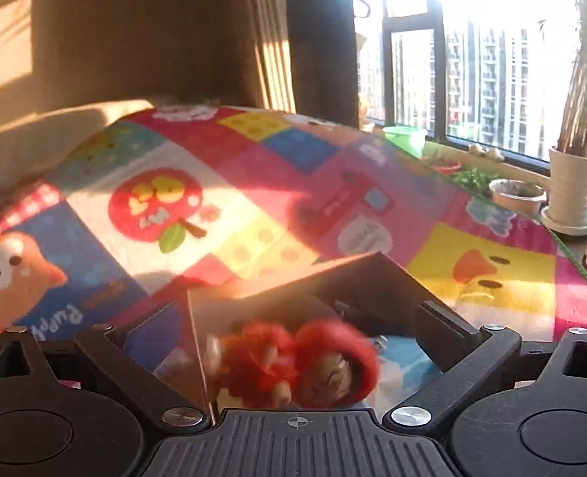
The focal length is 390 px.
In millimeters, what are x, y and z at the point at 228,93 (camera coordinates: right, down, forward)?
(-205, -449, 1142)

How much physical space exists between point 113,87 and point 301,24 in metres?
0.674

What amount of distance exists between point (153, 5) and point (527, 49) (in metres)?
2.252

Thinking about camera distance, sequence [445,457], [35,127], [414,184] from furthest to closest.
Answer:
[35,127] > [414,184] > [445,457]

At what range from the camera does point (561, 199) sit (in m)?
1.518

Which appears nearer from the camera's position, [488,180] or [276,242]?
[276,242]

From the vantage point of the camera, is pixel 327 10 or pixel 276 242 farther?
pixel 327 10

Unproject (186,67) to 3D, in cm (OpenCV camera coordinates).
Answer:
(-37.9, -59.7, 124.1)

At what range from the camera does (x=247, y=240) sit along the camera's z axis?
1.579ft

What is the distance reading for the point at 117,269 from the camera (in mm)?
411

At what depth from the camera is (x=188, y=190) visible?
1.665 feet

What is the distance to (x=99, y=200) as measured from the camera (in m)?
0.468

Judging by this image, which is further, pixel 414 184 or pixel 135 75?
pixel 135 75

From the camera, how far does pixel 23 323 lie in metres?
0.318

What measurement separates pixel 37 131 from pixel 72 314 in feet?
2.888

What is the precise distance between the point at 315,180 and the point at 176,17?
1.003m

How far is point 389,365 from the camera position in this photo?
0.233 meters

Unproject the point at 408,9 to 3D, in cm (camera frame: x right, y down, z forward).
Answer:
(92.6, -181.2, 260.7)

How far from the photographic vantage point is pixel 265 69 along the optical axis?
97.0 cm

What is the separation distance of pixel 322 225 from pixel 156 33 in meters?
1.066

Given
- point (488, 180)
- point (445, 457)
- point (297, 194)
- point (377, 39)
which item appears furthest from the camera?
point (377, 39)

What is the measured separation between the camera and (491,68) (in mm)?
2313

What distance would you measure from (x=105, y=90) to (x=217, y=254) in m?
1.034
